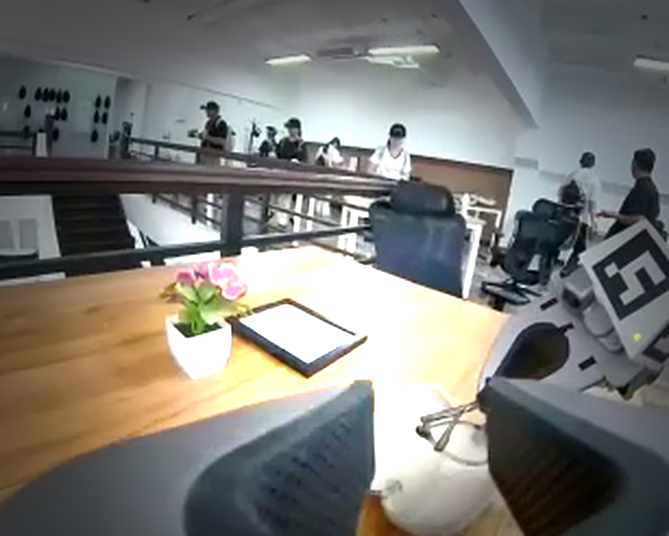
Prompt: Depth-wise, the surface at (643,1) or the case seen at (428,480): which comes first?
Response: case seen at (428,480)

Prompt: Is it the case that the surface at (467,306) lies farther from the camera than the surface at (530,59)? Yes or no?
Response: no

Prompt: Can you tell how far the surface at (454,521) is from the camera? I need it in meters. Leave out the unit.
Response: 0.24

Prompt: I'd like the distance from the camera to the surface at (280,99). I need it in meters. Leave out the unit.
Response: 5.93

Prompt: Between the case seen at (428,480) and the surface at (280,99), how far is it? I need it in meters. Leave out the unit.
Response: 6.69

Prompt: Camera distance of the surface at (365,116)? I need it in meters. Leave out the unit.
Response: 5.23

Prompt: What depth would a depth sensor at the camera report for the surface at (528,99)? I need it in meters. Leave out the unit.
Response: 2.96

